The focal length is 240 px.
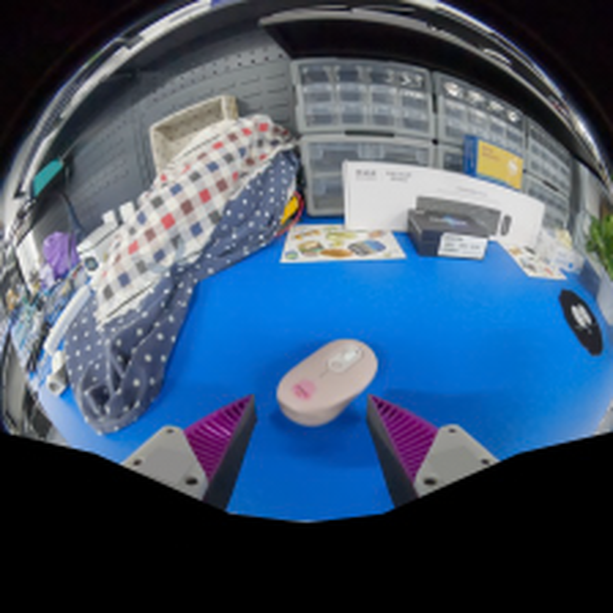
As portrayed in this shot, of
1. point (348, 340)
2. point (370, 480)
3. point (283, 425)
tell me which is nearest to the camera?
point (370, 480)

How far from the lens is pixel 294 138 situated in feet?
1.540

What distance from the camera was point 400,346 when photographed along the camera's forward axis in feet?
0.804

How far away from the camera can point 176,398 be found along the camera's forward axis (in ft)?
0.709

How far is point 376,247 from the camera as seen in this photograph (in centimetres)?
40.5

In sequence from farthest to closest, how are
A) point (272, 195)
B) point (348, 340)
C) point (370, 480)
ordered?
point (272, 195) → point (348, 340) → point (370, 480)

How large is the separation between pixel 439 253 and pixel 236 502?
0.447m

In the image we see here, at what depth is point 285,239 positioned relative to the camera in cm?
45.9

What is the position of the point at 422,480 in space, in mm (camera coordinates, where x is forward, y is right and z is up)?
(61, 42, -63)

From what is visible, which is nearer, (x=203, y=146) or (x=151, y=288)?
(x=151, y=288)

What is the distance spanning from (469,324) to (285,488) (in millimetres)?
277

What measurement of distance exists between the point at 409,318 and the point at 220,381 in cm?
22.9

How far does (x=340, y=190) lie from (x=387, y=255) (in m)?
0.192

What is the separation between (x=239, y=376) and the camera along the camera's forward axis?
23.6 cm

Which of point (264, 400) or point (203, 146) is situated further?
point (203, 146)

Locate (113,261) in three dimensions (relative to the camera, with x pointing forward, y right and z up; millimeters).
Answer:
(279, -307, 70)

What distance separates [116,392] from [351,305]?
0.301 m

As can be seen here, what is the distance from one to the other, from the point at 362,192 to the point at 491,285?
28.5cm

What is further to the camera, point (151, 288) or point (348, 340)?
point (151, 288)

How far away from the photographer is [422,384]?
207 millimetres

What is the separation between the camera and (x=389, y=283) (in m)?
0.330

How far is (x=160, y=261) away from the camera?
0.311 metres

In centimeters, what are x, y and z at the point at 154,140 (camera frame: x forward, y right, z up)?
(43.5, -42.8, 46.3)
